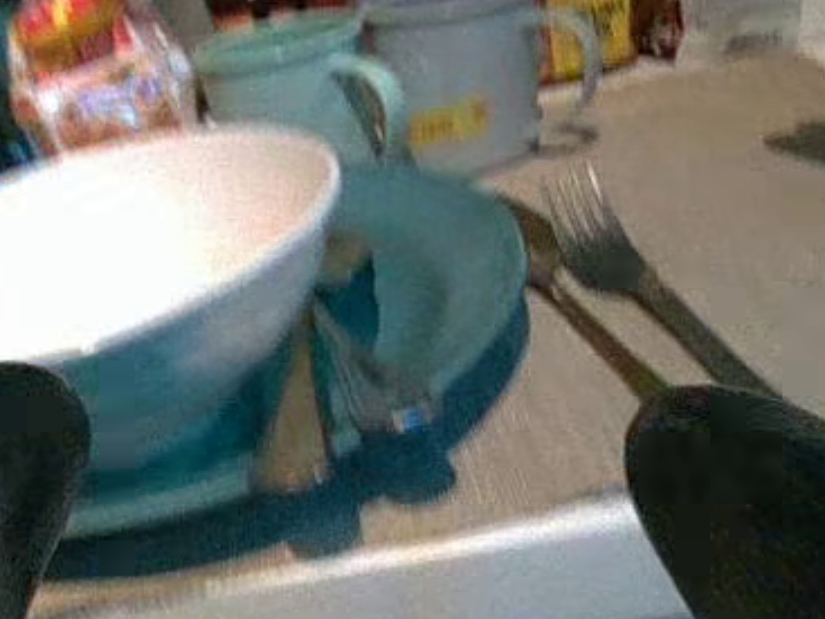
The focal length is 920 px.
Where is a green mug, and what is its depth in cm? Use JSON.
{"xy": [295, 70], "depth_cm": 40.3}
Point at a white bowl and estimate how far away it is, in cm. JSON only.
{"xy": [140, 268], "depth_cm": 32.4}
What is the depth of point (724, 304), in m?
0.28
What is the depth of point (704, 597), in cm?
8.8
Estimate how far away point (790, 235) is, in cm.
31.2
